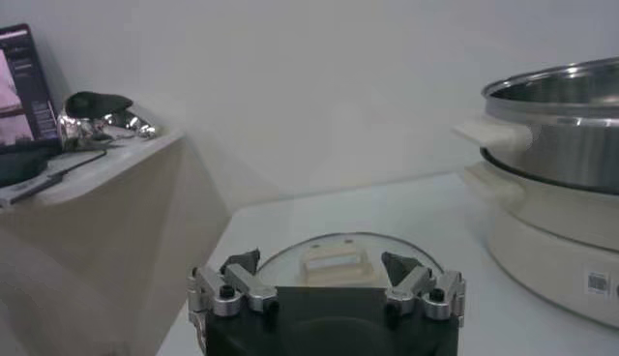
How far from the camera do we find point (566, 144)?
27.4 cm

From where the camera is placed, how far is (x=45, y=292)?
885 millimetres

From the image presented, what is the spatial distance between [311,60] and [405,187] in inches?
12.70

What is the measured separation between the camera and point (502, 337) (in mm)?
326

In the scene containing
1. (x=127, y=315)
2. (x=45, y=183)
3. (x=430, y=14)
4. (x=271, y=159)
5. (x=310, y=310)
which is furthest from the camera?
(x=127, y=315)

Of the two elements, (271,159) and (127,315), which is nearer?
(271,159)

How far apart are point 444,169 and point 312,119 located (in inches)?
12.13

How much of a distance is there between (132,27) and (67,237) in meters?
0.561

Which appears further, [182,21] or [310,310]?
[182,21]

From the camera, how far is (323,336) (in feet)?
0.422

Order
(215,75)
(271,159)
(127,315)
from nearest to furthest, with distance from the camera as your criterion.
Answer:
(215,75)
(271,159)
(127,315)

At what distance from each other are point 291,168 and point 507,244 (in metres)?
0.447

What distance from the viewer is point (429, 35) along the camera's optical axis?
60.5cm

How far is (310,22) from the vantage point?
611 mm

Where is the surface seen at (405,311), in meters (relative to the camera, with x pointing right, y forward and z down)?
(0.044, 0.146, 0.061)

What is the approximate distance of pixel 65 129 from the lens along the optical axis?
643mm

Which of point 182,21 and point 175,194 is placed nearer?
point 182,21

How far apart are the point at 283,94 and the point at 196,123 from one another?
202mm

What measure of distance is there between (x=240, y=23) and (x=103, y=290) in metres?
0.793

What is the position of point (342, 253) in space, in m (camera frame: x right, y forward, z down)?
(0.041, 0.408, 0.095)

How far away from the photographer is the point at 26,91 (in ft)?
2.148

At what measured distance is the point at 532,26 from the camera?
1.929ft

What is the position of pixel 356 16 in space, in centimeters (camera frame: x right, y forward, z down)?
(8.6, 60.2, -30.9)
